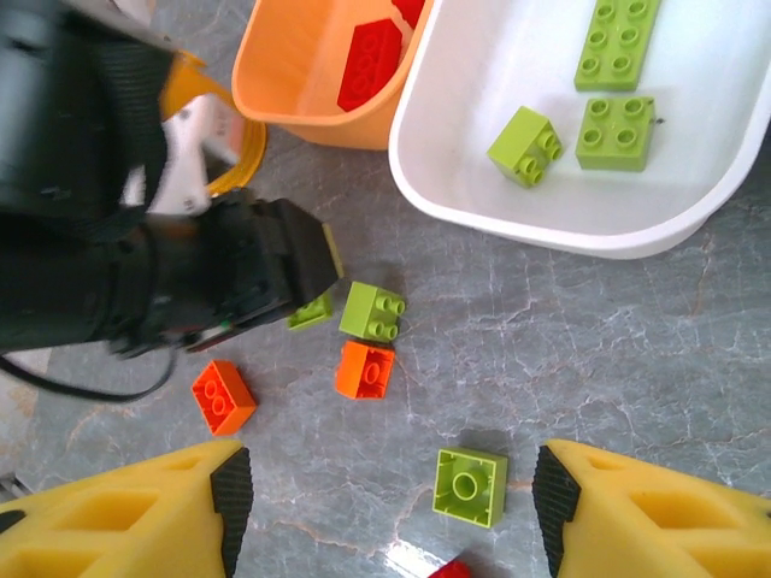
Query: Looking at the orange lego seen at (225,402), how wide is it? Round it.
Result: Roughly 4 cm
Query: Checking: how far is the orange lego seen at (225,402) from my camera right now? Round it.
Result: Roughly 34 cm
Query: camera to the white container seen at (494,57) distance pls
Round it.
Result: Roughly 30 cm
